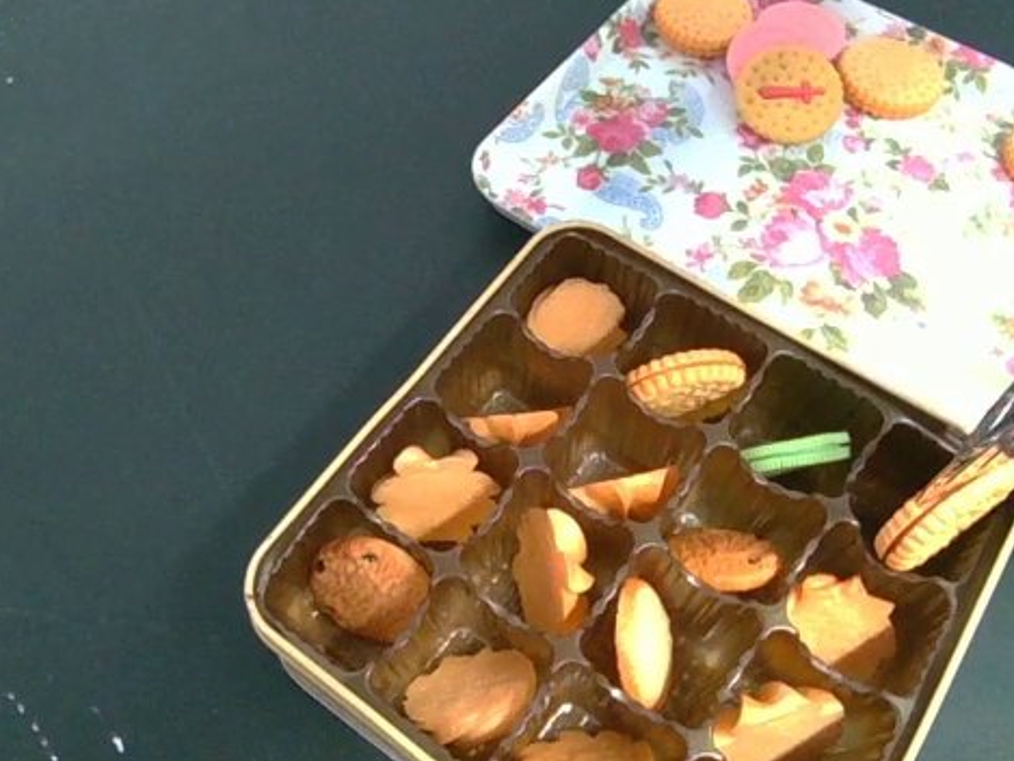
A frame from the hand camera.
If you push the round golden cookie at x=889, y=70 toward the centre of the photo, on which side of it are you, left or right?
right
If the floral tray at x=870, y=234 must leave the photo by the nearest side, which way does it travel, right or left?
right
